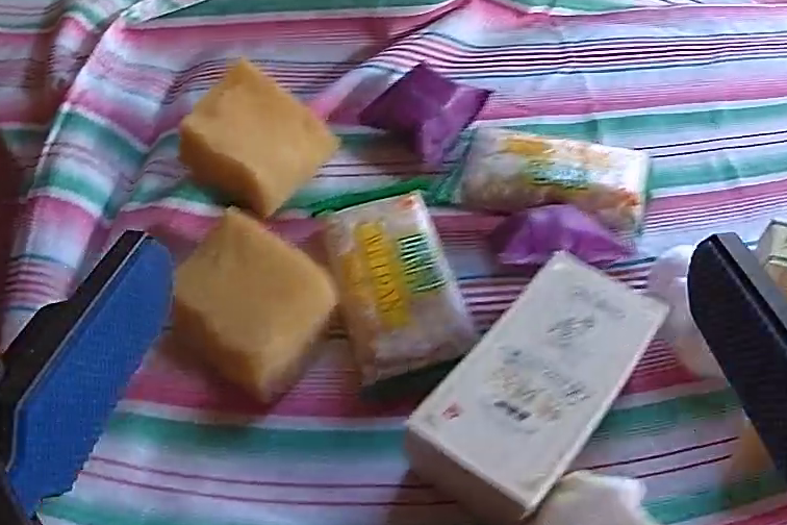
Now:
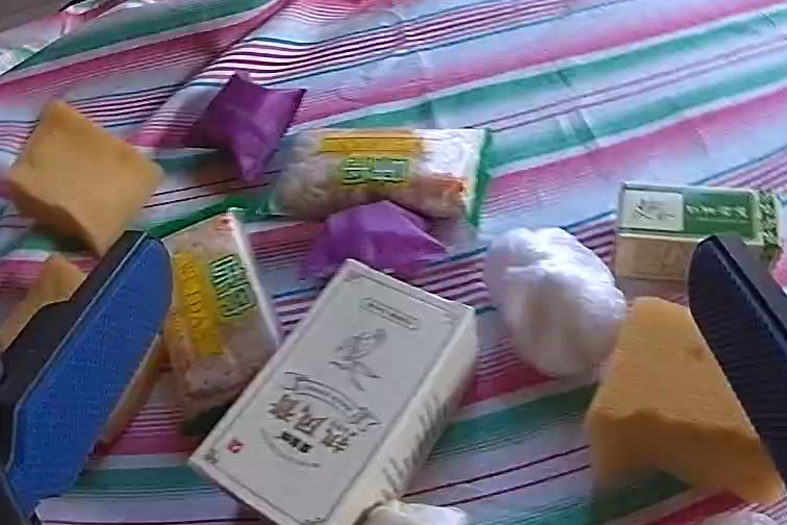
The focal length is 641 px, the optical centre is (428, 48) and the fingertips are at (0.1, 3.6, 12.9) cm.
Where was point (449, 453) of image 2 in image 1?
[607, 436]
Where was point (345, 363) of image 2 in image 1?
[558, 342]
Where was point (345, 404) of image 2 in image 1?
[560, 378]
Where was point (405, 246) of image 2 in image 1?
[597, 246]
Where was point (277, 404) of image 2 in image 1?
[495, 375]
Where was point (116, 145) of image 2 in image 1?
[301, 111]
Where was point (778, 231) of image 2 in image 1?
out of view
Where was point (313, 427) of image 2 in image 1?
[530, 397]
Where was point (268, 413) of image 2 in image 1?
[486, 382]
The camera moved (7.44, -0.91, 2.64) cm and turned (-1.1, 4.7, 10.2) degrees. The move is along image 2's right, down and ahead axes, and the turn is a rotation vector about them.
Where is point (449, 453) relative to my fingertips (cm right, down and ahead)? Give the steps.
In image 1: (607, 436)
Lens distortion: too large to triangulate
Depth ≈ 20.5 cm
Right of the camera ≈ 0.8 cm
Down from the camera ≈ 15.2 cm
From the fingertips = (right, down, depth) - fingertips = (0.8, 15.2, 20.5) - (0.1, 3.6, 12.9) = (0.7, 11.6, 7.6) cm
If I closed now, would that point be between the fingertips? no
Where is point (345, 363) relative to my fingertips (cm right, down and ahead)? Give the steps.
In image 1: (558, 342)
Lens distortion: too large to triangulate
Depth ≈ 19.1 cm
Right of the camera ≈ -2.7 cm
Down from the camera ≈ 10.3 cm
From the fingertips = (right, down, depth) - fingertips = (-2.7, 10.3, 19.1) - (0.1, 3.6, 12.9) = (-2.8, 6.7, 6.2) cm
If I closed now, would that point be between the fingertips? no
